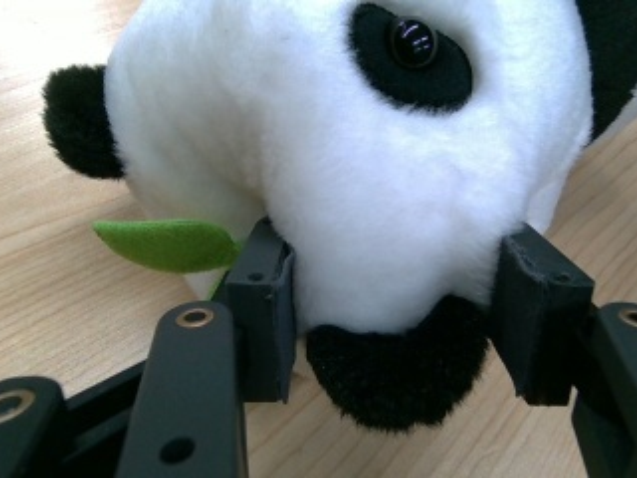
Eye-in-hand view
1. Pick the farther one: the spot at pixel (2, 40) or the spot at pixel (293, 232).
the spot at pixel (2, 40)
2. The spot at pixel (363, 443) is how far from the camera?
13.0 cm
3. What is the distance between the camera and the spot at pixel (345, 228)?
7.9 cm
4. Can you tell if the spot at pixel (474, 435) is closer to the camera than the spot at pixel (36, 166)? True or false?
true
